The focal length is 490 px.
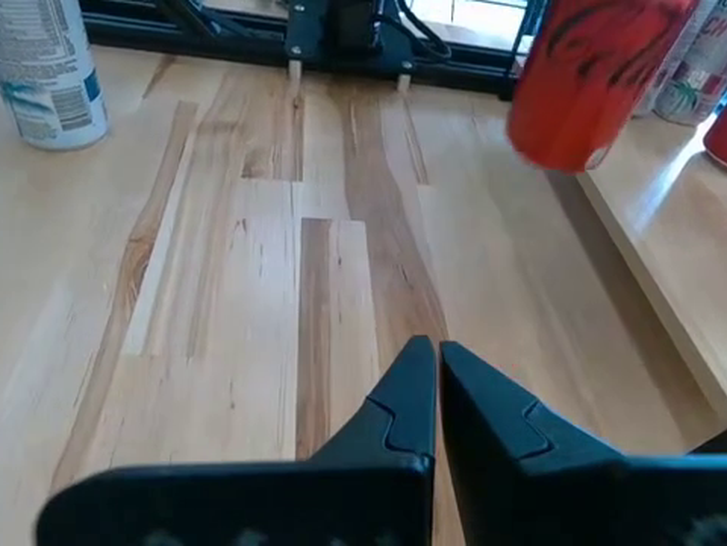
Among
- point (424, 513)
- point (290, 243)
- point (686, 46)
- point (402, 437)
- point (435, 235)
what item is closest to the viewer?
point (424, 513)

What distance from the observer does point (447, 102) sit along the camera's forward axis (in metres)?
0.49

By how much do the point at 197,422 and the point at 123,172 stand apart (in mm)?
201

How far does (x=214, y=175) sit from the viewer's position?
1.189ft

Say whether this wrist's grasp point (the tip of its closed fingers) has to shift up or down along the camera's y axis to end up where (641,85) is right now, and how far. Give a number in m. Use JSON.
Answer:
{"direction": "up", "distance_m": 0.112}

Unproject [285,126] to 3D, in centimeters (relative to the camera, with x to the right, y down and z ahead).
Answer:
(-6.4, -12.3, 42.0)

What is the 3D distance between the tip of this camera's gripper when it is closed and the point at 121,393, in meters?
0.19

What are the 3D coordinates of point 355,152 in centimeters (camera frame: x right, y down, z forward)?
(-0.6, -9.9, 40.8)

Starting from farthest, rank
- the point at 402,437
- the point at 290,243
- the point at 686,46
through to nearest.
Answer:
the point at 686,46 → the point at 290,243 → the point at 402,437

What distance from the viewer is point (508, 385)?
0.08 m

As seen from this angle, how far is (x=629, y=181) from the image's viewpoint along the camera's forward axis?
0.35 m

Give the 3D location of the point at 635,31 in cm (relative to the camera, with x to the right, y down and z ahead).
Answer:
(12.5, -11.1, 21.6)

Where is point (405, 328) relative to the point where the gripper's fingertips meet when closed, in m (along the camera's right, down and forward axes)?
(0.006, 0.014, 0.182)

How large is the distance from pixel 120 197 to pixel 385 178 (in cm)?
18.7

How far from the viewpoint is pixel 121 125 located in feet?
1.27

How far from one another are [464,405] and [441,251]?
0.27m

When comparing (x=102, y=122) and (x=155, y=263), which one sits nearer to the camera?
(x=155, y=263)

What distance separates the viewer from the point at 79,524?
0.04 metres

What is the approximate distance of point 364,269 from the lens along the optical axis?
31.8 cm

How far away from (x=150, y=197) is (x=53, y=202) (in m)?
0.06

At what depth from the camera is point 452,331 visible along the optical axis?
0.959 ft

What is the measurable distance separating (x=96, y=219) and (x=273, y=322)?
0.14m

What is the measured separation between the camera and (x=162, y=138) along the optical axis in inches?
15.10

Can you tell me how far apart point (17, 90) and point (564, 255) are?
378 millimetres

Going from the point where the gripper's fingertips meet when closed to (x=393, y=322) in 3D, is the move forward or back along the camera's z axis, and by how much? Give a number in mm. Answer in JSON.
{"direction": "forward", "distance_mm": 183}

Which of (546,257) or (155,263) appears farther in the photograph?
(546,257)
